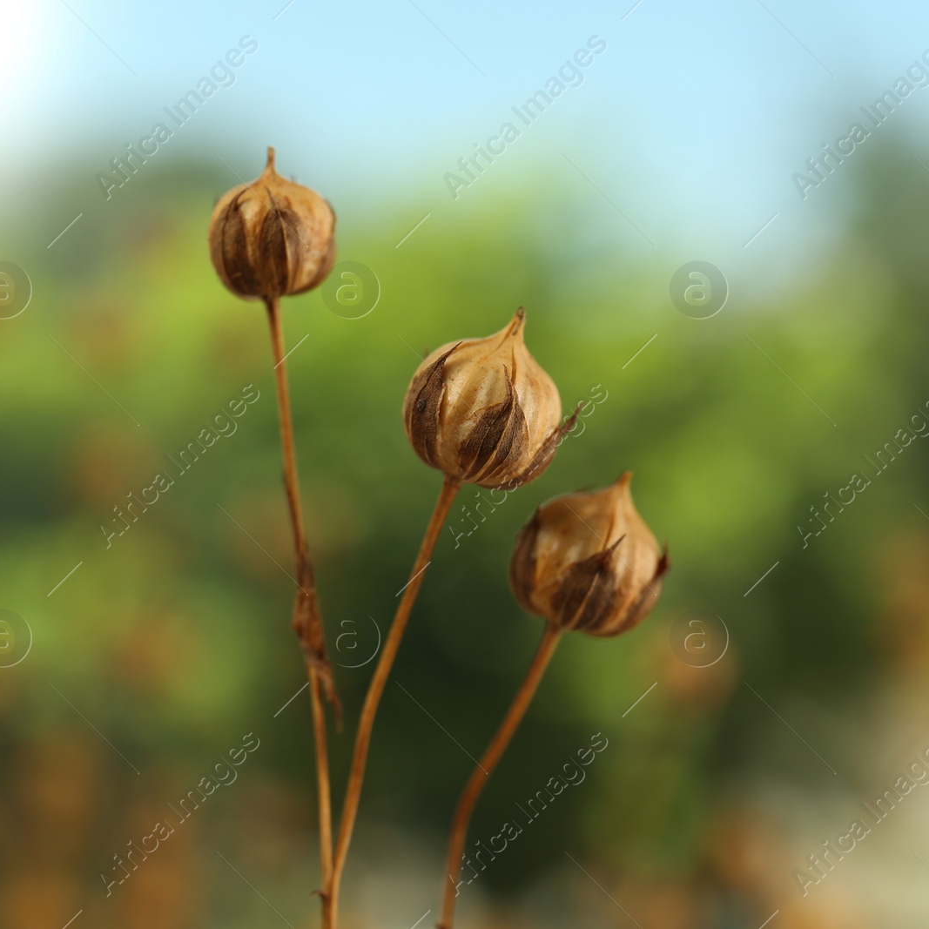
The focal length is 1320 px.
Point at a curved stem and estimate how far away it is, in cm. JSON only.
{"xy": [287, 431], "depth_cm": 6.6}
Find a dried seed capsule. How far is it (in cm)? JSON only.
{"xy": [485, 410], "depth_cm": 6.6}
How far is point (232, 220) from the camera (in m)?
0.071
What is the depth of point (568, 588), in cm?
7.1
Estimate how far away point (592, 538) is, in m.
0.072
